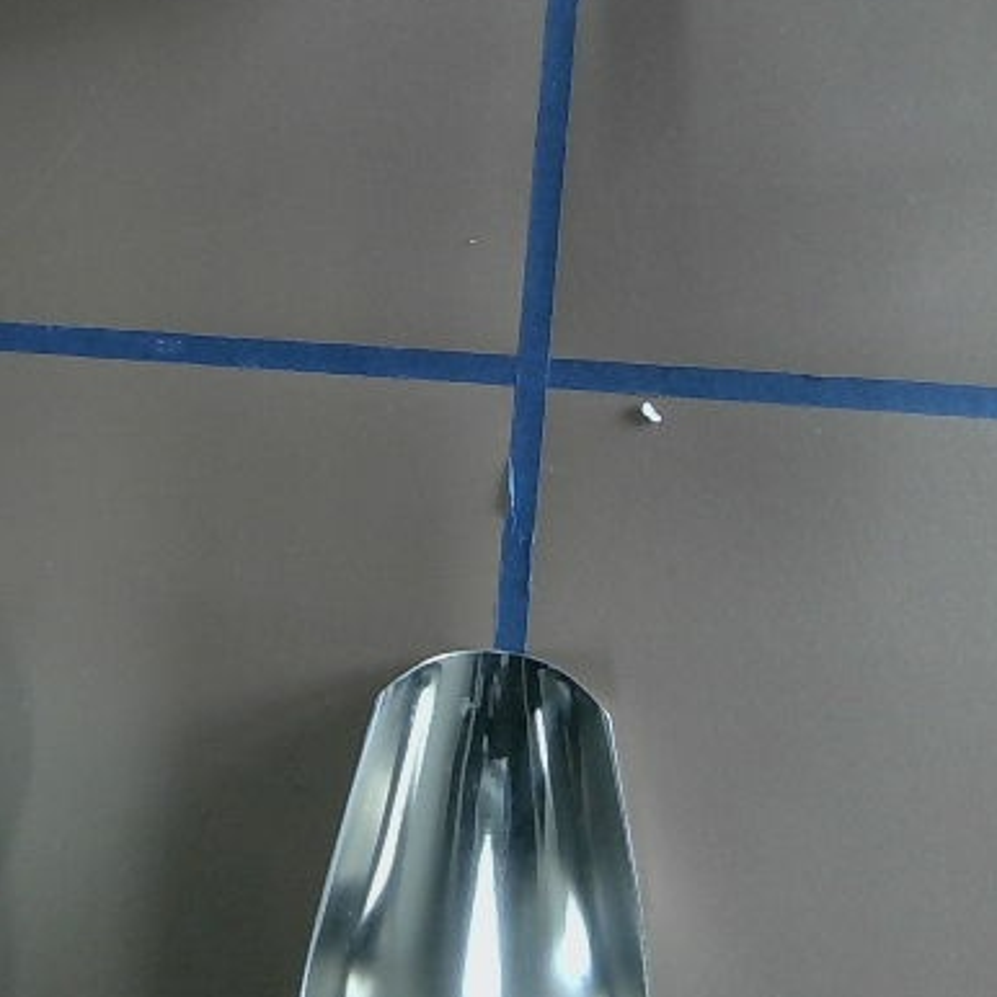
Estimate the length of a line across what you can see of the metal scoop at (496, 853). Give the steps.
True size ~ 8.8 cm
Endpoints: (334, 853), (631, 853)
Size in the image = 631 - 334 = 297 px
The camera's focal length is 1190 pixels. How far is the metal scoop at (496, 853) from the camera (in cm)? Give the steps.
Depth = focal length * true size / size in the image = 1190 * 8.8 / 297 = 35.3 cm
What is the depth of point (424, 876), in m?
0.35
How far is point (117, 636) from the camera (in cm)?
39.0
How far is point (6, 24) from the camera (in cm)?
41.1
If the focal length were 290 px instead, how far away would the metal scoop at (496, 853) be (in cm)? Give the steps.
Depth = focal length * true size / size in the image = 290 * 8.8 / 297 = 8.6 cm
